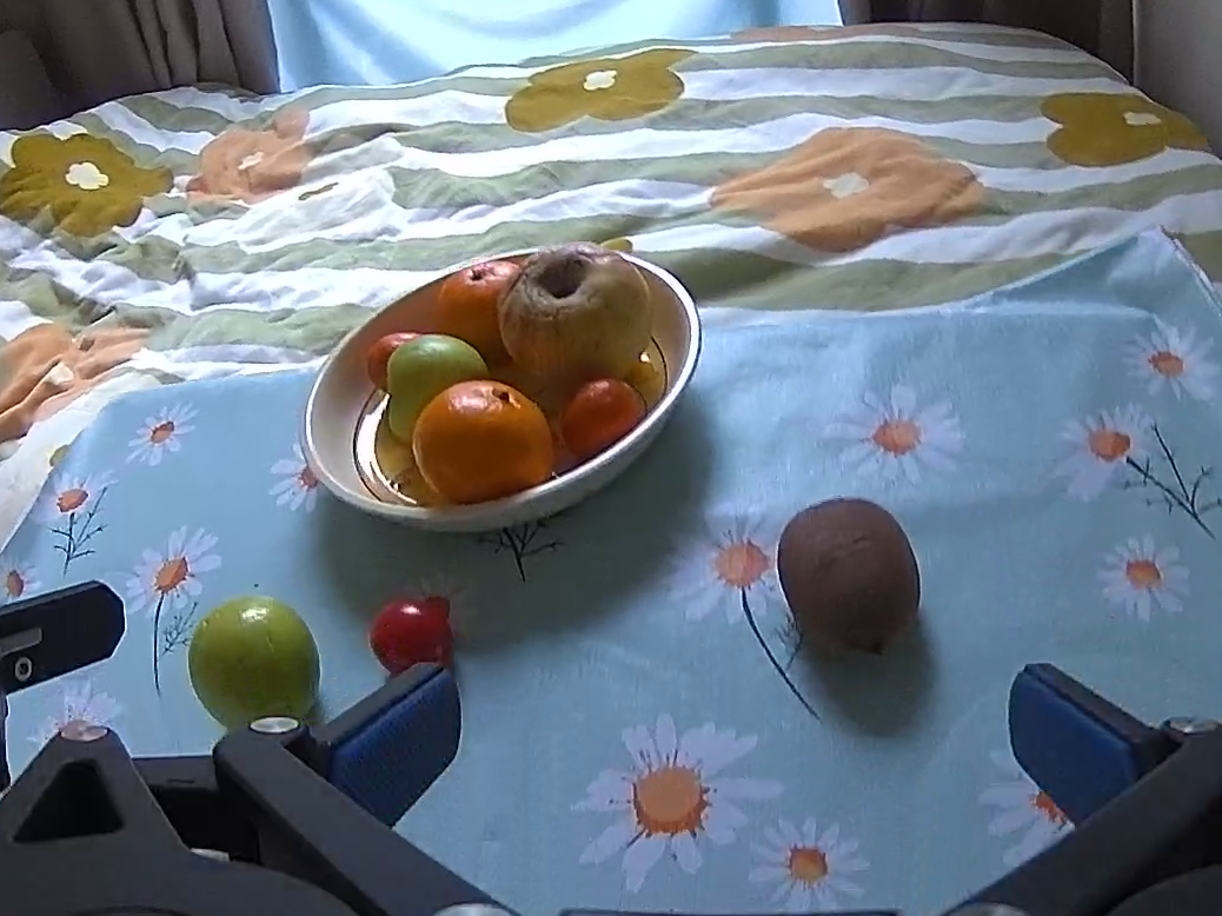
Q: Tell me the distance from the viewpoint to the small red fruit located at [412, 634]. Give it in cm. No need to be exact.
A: It's roughly 31 centimeters from the lens.
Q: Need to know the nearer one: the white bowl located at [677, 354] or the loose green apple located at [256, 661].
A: Looks like the loose green apple.
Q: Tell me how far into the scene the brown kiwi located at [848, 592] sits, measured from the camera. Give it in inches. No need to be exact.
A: 12 inches, roughly.
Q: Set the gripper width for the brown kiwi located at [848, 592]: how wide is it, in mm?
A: 48 millimeters wide.
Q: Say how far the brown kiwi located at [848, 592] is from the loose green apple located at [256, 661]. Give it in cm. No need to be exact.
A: I'd say 22 centimeters.
